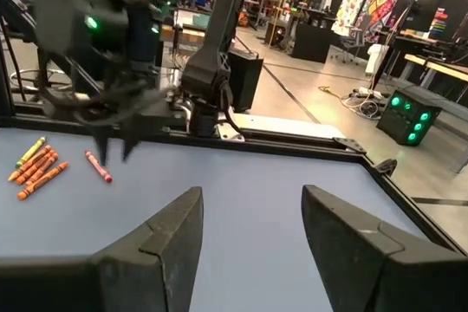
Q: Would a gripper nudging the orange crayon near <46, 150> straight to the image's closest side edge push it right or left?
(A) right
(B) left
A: B
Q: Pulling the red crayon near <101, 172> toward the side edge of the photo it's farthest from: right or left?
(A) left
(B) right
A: B
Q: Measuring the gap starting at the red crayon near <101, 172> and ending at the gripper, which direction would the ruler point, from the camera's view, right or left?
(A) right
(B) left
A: A
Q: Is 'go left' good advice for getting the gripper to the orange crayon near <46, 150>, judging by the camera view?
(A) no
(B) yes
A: B
